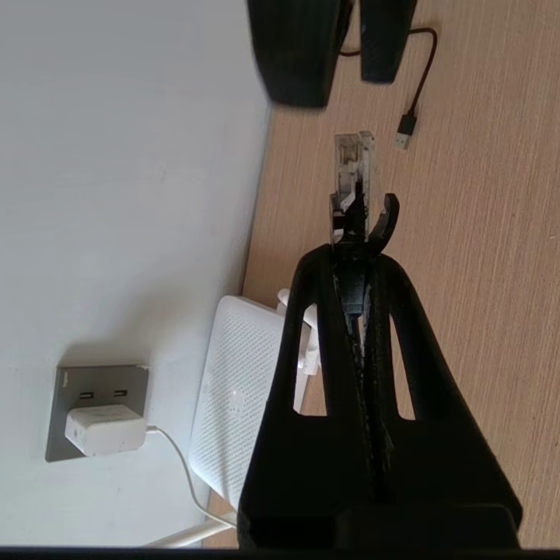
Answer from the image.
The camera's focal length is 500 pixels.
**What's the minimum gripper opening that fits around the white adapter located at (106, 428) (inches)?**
around 1.7 in

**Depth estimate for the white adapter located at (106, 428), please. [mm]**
around 443 mm

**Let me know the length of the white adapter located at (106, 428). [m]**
around 0.070 m

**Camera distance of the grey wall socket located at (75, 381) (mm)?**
around 455 mm

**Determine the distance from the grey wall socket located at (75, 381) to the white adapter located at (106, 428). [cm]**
around 5.3 cm

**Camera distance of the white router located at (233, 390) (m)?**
around 0.505 m

